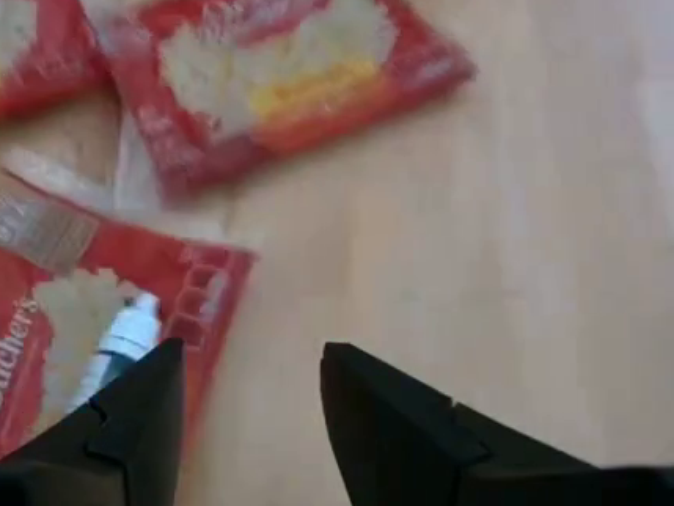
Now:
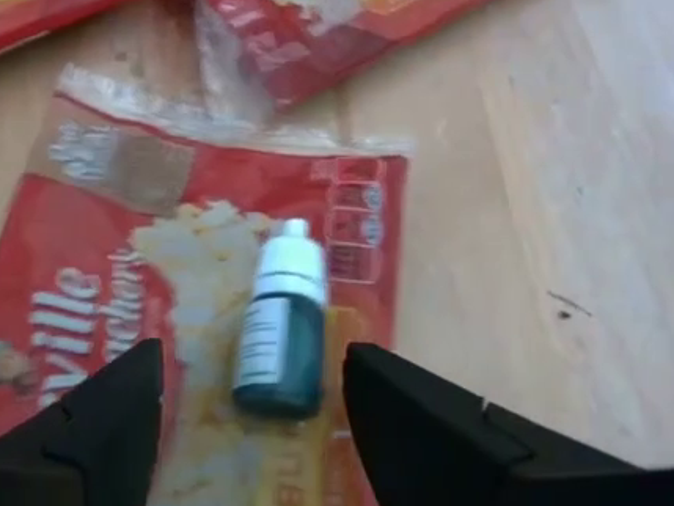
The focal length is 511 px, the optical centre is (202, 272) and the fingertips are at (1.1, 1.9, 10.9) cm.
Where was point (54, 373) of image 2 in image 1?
out of view
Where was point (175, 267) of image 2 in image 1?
[58, 317]
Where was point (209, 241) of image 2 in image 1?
[90, 299]
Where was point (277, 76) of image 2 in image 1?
[171, 173]
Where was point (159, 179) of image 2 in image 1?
[65, 245]
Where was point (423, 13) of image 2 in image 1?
[309, 129]
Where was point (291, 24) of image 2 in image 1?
[195, 130]
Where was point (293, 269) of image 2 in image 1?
[128, 336]
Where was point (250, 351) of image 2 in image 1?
[81, 390]
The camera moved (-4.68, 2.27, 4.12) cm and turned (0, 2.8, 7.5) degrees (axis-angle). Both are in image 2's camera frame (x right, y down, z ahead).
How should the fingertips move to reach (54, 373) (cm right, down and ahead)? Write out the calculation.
Same point in image 1: out of view, so can't triangulate
Estimated depth ≈ 11.0 cm
Right of the camera = (x − centre x) × depth ÷ focal length = (54 − 202) × 11.0 ÷ 511 = -3.2 cm
Down from the camera = (y − centre y) × depth ÷ focal length = (373 − 272) × 11.0 ÷ 511 = 2.2 cm
Offset = (right, down, depth) − fingertips = (-3.2, 2.2, 11.0) − (1.1, 1.9, 10.9) = (-4.3, 0.3, 0.1) cm
Between the fingers? maybe
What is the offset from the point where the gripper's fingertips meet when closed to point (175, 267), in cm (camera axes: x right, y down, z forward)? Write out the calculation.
Same point in image 1: (58, 317)
Lens distortion: small
Without the rotation = (58, 317) rotated by (0, -2.8, -7.5) degrees = (38, 338)
Disparity in x = 38 − 175 = -137 px
Pixels from centre = 38 − 202 = -164 px
Depth = (focal length × move right − pixels from centre × move ahead) ÷ disparity = (511 × (-4.68) − (-164) × 4.12) ÷ (-137) = (-2391.48 − (-675.68)) ÷ (-137) = -1715.8 ÷ (-137) = 12.5 cm
Right of the camera = (x − centre x) × depth ÷ focal length = (175 − 202) × 12.5 ÷ 511 = -0.7 cm
Down from the camera = (y − centre y) × depth ÷ focal length = (267 − 272) × 12.5 ÷ 511 = -0.1 cm
Offset = (right, down, depth) − fingertips = (-0.7, -0.1, 12.5) − (1.1, 1.9, 10.9) = (-1.8, -2.0, 1.6) cm
Between the fingers? no
